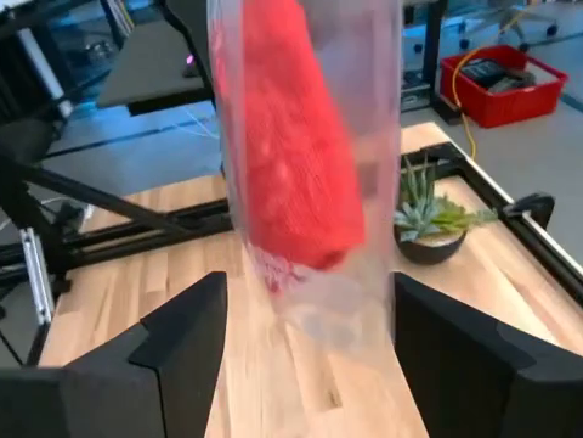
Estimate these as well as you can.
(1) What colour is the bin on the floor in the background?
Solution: Red
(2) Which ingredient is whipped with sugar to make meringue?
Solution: Egg whites
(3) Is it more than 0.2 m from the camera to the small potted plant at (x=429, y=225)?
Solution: Yes.
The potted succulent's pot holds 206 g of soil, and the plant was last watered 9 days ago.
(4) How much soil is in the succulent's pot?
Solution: The succulent's pot holds 206 g of soil.
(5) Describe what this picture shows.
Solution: A gripper's black jaws reach towards a clear plastic bag with a red fabric item inside, above a light wooden tabletop with a potted succulent and black rails, with an office-like space behind.
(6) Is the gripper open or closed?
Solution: Open
